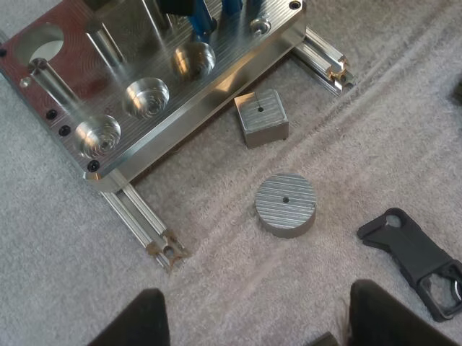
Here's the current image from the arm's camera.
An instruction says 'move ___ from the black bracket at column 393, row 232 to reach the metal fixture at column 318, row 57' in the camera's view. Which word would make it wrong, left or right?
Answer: right
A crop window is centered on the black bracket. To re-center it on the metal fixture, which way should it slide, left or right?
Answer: left
